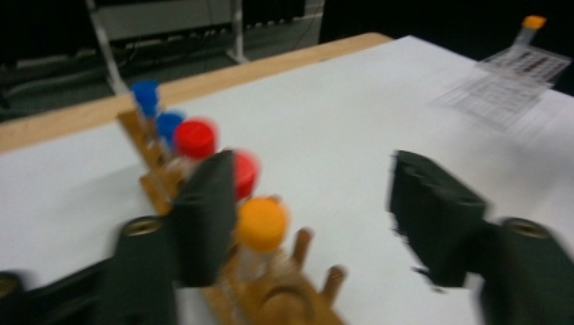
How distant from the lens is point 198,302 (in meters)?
0.20

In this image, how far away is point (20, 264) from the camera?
21.9 centimetres

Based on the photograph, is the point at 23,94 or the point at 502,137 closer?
the point at 502,137

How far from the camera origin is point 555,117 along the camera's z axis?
0.46 metres

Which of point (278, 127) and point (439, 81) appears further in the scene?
point (439, 81)

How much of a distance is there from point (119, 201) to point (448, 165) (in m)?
0.36

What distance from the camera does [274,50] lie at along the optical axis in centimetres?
211.4

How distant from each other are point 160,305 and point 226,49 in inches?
83.53

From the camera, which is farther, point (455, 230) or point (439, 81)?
point (439, 81)

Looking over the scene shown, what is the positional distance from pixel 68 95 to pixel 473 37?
181.8 cm

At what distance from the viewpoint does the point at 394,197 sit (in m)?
0.09

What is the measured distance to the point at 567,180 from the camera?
1.136 feet

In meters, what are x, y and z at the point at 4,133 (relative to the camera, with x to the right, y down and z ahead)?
(-0.345, -0.036, 0.357)

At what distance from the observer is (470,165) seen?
13.90 inches

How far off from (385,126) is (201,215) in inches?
14.55

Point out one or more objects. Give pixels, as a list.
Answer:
- orange-capped tube [261, 226]

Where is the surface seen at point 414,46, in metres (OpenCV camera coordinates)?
(0.281, -0.256, 0.643)

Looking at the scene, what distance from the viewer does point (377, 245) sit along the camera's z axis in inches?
10.19
